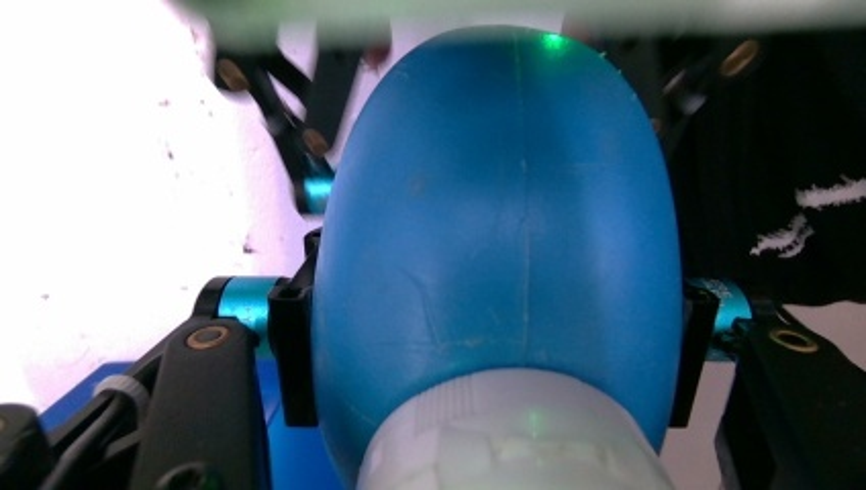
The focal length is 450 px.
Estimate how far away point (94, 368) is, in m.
0.33
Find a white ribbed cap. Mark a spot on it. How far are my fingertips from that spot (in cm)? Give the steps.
Where the fingertips would meet: at (471, 274), depth ≈ 11.4 cm
White ribbed cap: at (511, 437), depth ≈ 5.2 cm
Ahead = object depth − fingertip depth = 5.2 − 11.4 = -6.2 cm
Right of the fingertips ≈ 0.0 cm
Down from the fingertips ≈ 1.5 cm
Total distance = √(ahead² + right² + down²) = √((-6.2)² + 0.0² + 1.5²) = 6.4 cm
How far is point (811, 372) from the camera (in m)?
0.07
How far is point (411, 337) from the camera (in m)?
0.07
